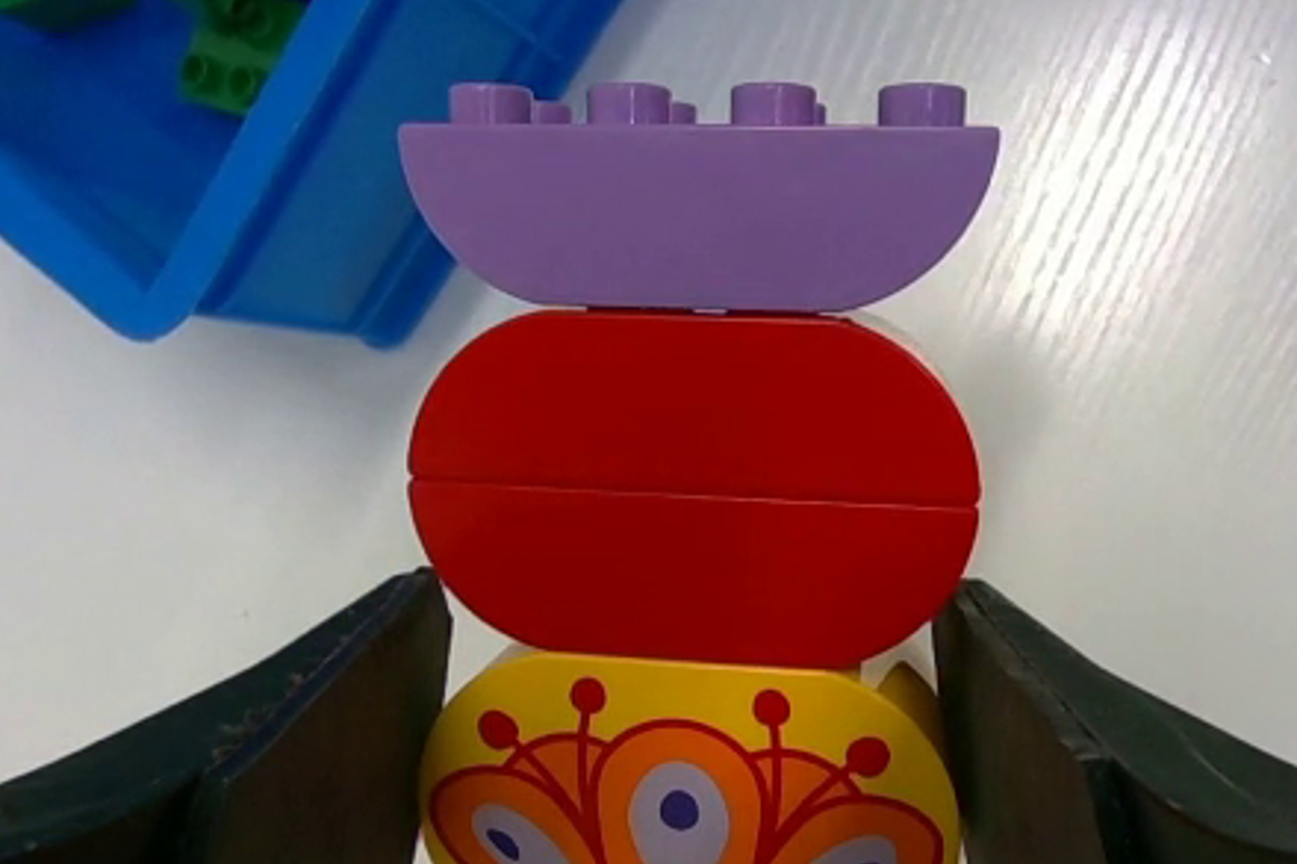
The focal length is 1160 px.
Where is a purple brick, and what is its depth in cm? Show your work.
Position in the image: (697, 207)
Edge pixels: (414, 199), (983, 199)
Apparent size = 983 − 414 = 569 px
Real size ≈ 5.9 cm
Depth = focal length × real size / apparent size = 1160 × 5.9 / 569 = 12.0 cm
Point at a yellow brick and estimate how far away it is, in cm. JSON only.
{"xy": [688, 827], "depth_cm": 12.7}
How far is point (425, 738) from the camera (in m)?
0.14
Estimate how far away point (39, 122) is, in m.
0.27
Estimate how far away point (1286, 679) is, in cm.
23.7
